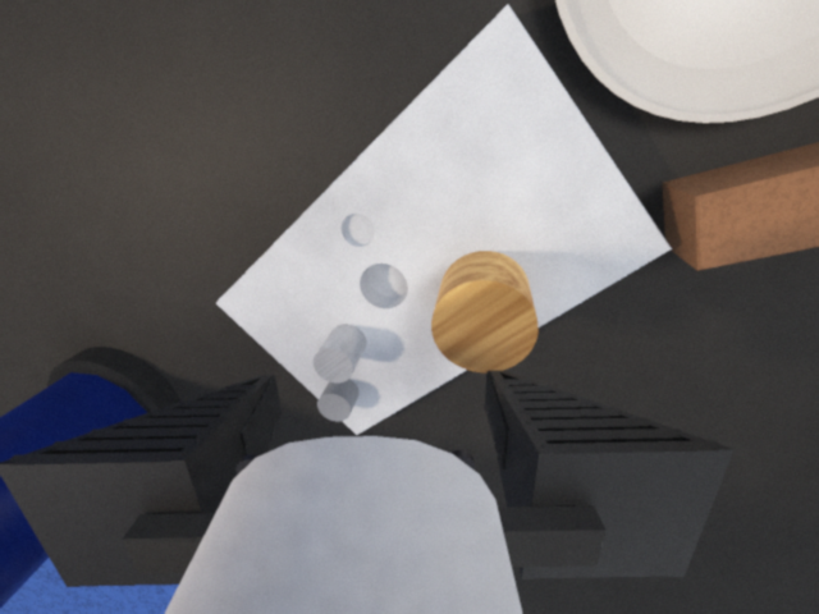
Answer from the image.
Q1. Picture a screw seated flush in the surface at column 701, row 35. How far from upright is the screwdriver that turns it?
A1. About 0 degrees.

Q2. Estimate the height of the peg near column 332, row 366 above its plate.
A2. About 23 millimetres.

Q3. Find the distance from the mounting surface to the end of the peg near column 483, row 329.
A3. About 33 millimetres.

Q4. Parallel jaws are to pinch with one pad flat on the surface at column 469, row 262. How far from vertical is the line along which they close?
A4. About 90 degrees.

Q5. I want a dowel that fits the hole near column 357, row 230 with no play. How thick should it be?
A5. About 15 millimetres.

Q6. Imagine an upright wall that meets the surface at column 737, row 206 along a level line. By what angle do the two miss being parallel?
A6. About 90 degrees.

